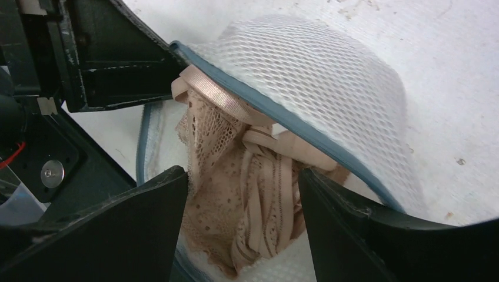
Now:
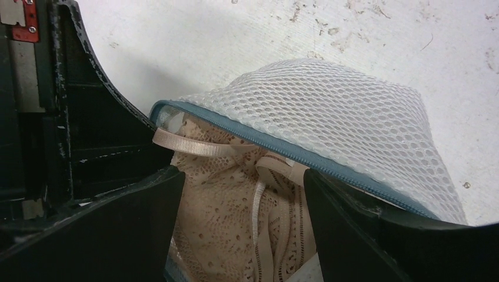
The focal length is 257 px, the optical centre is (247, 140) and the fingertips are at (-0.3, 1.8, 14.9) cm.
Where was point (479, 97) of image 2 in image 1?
[493, 71]
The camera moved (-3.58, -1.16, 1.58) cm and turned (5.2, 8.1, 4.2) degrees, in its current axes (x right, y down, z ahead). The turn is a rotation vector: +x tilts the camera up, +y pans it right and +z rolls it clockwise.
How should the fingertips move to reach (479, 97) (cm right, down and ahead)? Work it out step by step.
Same point in image 1: (493, 71)
Lens distortion: small
With the camera's turn undone = (493, 71) rotated by (-5.2, -8.1, -4.2) degrees = (423, 87)
Disparity in x = 423 - 479 = -56 px
Pixels from centre = 423 - 247 = 176 px
Depth = (focal length × move right - pixels from centre × move ahead) / disparity = (257 × (-3.58) - 176 × 1.58) / (-56) = (-920.06 - 278.08) / (-56) = -1198.14 / (-56) = 21.4 cm
Right of the camera ≈ 19.7 cm
Down from the camera ≈ -3.7 cm
Offset = (right, down, depth) - fingertips = (19.7, -3.7, 21.4) - (-0.3, 1.8, 14.9) = (20.0, -5.5, 6.5) cm
Would closing now pinch that exact spot? no
